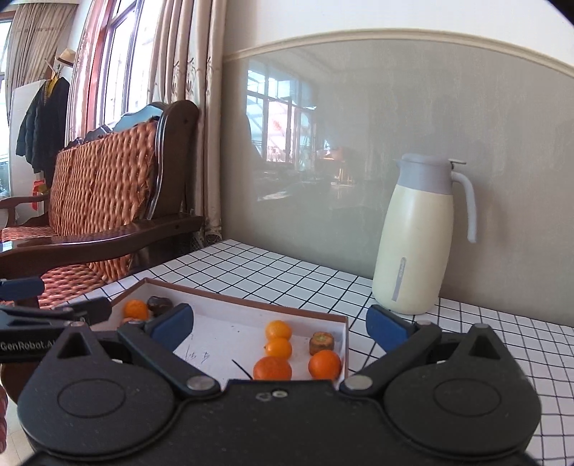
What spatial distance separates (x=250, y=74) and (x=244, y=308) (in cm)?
62.1

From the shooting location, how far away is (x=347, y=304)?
462 millimetres

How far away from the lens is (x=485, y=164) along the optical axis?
15.58 inches

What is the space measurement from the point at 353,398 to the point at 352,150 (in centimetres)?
56.9

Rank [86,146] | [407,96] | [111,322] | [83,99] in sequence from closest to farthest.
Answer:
[111,322] → [407,96] → [86,146] → [83,99]

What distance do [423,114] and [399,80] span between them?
0.294ft

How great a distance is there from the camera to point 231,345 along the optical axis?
1.126ft

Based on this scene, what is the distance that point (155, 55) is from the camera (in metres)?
0.698

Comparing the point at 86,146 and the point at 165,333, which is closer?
the point at 165,333

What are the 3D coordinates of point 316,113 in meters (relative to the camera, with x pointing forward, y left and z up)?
(0.570, -0.086, 0.305)

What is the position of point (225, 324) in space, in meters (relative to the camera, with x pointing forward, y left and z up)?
(0.383, 0.081, -0.121)

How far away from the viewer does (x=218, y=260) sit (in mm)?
621

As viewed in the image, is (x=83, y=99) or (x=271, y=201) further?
(x=83, y=99)

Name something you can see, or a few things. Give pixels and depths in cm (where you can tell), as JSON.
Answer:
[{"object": "checked tablecloth", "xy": [287, 272], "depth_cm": 57.6}, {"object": "cream flask", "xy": [416, 237], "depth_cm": 38.7}, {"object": "shallow white box", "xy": [248, 299]}]

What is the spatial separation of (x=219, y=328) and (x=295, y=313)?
114 mm

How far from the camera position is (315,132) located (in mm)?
585

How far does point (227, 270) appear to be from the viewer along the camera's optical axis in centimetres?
57.3

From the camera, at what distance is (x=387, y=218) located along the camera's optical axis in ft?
1.428
